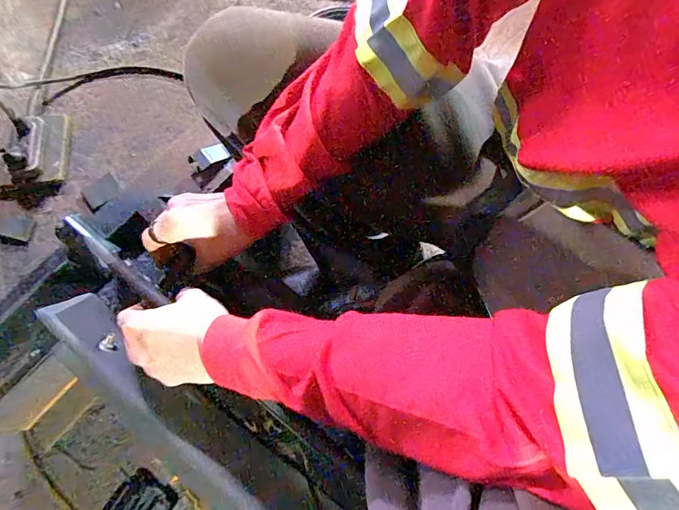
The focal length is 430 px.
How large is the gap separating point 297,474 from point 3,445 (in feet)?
1.80

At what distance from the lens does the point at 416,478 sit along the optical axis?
289 millimetres

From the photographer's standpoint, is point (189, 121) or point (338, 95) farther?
point (189, 121)

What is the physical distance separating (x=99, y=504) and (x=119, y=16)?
1.00 metres

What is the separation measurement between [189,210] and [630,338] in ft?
1.17

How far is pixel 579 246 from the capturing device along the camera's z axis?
13.98 inches

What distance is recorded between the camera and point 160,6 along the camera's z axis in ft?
3.30

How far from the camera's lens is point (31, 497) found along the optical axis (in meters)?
0.66

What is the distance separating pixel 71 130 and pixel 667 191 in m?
0.96

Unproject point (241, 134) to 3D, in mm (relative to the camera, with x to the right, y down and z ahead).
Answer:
(-96, -118, 426)

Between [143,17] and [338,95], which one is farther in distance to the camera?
[143,17]

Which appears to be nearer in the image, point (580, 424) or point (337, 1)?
point (580, 424)

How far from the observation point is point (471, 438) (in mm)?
237

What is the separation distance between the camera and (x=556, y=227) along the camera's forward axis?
36.7 cm

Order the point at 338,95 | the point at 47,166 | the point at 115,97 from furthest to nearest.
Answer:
1. the point at 115,97
2. the point at 47,166
3. the point at 338,95

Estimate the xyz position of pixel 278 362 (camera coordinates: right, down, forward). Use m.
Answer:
(-0.044, 0.078, 0.316)

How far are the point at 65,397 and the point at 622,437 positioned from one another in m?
0.78

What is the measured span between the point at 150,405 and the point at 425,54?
1.247 ft

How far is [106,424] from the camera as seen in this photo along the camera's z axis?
27.26 inches

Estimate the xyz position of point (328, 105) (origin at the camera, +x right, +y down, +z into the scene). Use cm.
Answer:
(-0.9, -13.0, 37.6)

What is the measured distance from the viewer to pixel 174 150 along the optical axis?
86.6 centimetres

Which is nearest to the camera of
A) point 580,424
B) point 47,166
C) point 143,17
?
point 580,424

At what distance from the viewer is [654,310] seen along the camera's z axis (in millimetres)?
202
